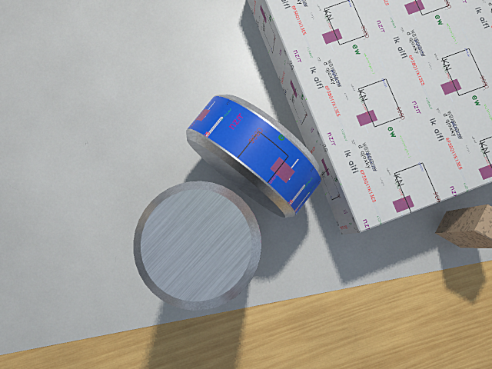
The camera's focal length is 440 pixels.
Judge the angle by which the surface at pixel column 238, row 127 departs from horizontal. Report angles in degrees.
16

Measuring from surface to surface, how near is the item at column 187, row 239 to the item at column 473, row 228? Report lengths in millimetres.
127

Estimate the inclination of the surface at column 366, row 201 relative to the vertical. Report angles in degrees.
90

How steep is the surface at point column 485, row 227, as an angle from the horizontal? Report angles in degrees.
0

